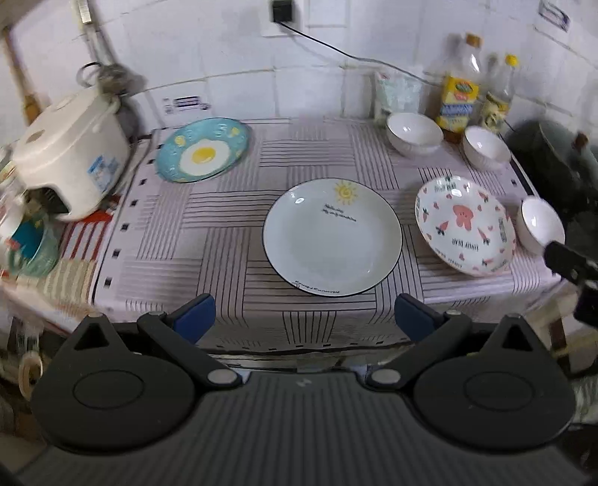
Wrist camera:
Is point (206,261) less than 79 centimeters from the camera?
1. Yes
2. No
1
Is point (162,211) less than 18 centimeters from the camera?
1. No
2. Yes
1
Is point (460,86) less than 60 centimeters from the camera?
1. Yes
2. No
1
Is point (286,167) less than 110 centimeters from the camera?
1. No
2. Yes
2
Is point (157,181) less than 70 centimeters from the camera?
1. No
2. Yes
2
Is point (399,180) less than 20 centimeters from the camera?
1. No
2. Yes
1
